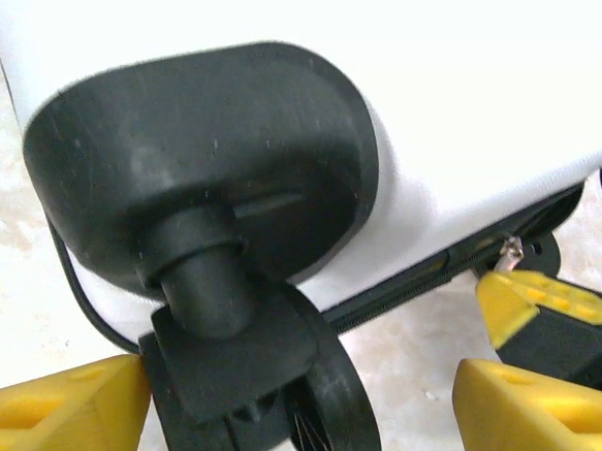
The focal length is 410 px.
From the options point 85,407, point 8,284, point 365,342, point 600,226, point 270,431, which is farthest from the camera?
point 600,226

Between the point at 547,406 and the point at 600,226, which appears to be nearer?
the point at 547,406

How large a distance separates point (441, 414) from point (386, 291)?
17.8 cm

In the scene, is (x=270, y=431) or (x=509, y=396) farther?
(x=270, y=431)

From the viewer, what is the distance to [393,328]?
318 mm

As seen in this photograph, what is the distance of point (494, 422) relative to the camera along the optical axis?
76mm

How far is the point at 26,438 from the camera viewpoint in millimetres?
58

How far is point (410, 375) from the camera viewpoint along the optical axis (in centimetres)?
30.9

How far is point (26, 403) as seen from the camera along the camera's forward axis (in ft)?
0.232

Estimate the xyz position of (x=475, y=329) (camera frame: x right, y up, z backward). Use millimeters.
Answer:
(145, -87, -337)

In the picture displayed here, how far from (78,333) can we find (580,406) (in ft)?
0.896

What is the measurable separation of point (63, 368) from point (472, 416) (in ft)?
0.833

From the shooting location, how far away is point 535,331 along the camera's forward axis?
20.6 centimetres

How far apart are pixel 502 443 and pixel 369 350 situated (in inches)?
9.45

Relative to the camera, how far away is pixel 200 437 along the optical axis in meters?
0.081

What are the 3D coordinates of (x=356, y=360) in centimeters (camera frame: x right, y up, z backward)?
(4.2, -10.1, -30.2)

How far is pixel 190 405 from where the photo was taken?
75 millimetres

